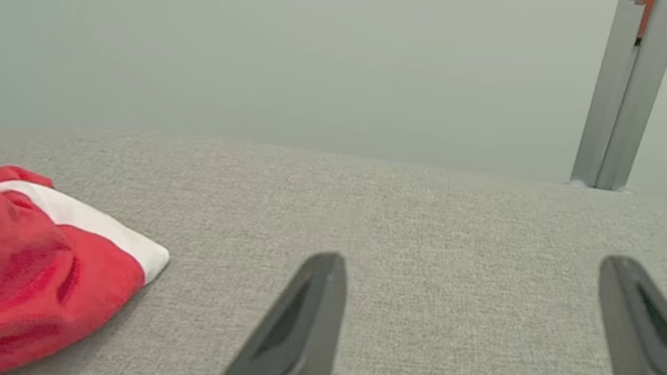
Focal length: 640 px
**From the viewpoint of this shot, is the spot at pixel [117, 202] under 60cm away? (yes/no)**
Yes

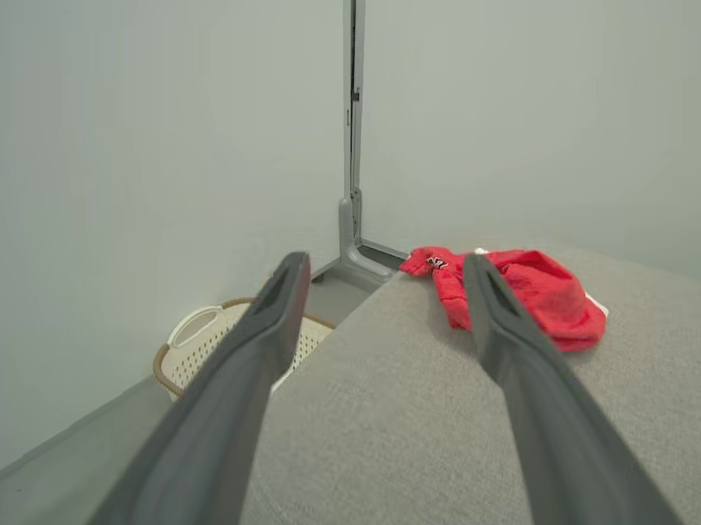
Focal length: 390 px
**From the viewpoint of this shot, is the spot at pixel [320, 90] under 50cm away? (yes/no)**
No

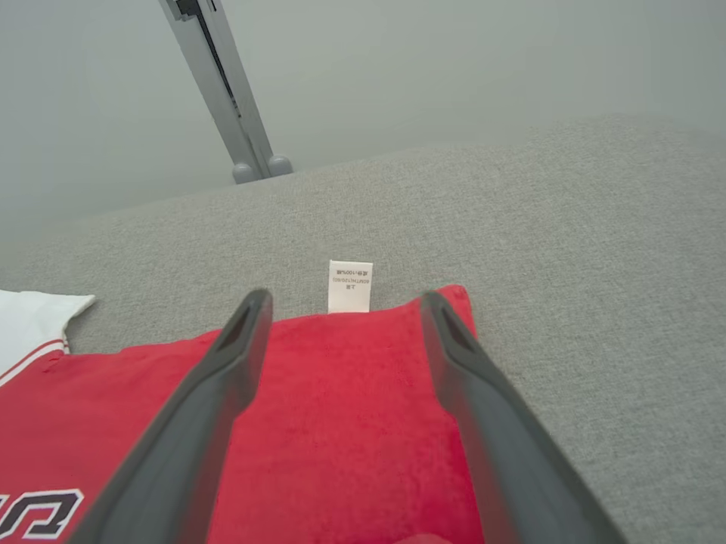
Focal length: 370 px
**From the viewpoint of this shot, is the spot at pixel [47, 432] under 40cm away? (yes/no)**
Yes

